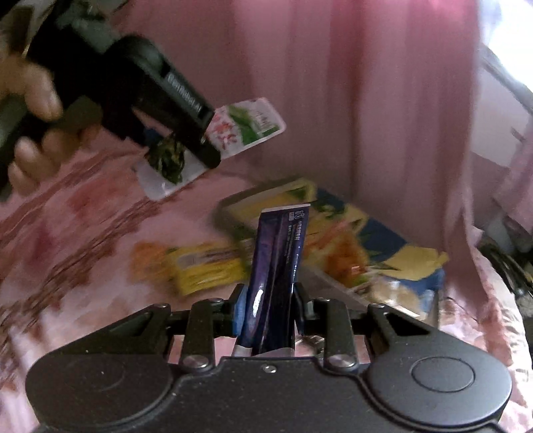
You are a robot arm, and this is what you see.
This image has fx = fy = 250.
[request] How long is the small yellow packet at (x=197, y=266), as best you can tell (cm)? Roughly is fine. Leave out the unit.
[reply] 9
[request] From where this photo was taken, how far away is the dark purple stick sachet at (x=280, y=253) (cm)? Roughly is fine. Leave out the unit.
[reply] 12
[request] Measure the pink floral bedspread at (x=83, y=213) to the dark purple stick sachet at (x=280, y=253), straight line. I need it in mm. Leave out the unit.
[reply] 329
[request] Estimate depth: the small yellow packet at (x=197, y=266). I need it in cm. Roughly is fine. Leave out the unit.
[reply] 26
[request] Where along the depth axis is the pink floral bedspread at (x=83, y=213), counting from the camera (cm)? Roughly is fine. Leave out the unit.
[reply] 29
